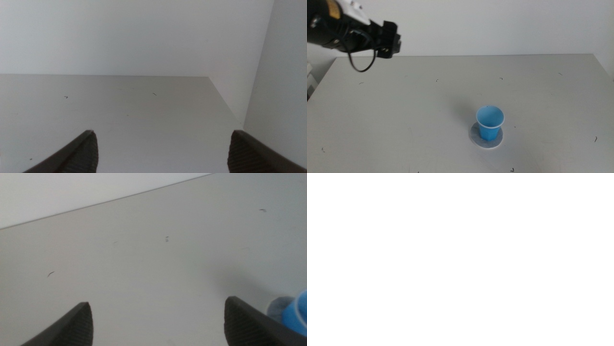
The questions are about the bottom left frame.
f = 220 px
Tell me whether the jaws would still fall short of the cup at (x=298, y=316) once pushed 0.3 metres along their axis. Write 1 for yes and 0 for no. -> 0
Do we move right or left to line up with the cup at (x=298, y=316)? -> right
